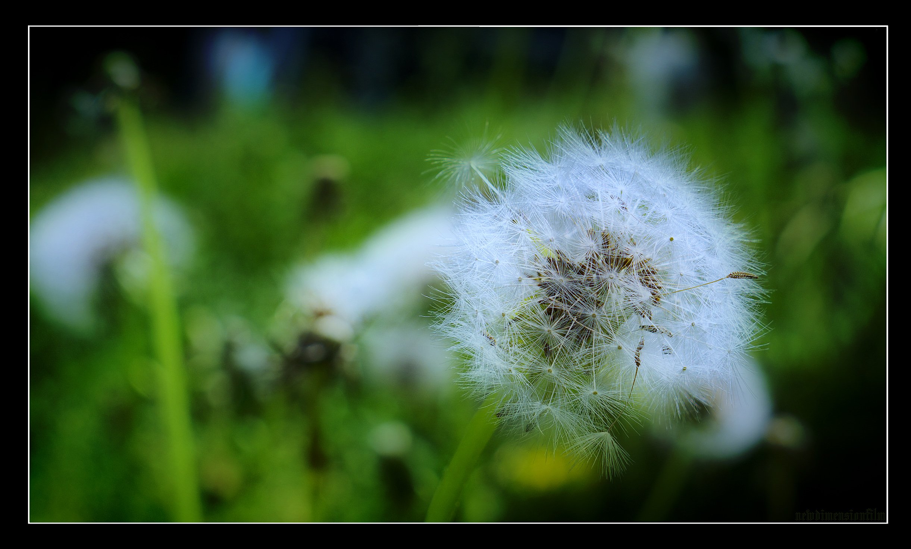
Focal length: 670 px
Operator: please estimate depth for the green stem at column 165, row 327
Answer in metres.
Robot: 0.127
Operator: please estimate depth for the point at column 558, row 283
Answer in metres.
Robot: 0.086
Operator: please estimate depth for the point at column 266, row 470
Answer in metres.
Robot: 0.127
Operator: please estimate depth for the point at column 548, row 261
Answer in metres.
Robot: 0.087
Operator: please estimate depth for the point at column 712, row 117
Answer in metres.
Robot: 0.131
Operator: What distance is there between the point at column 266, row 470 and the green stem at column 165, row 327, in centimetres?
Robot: 3.3
